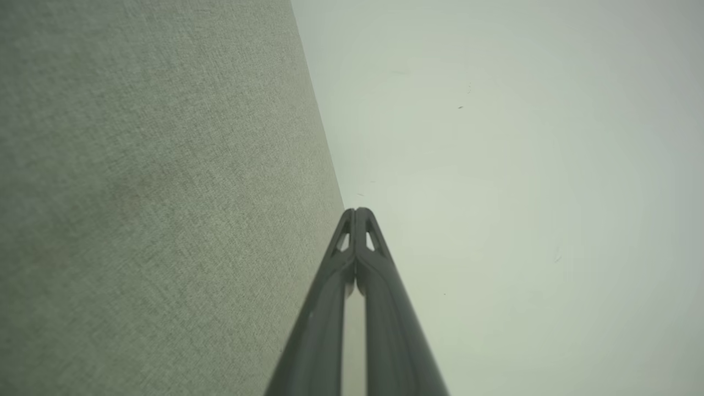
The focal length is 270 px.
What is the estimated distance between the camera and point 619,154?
41.8cm
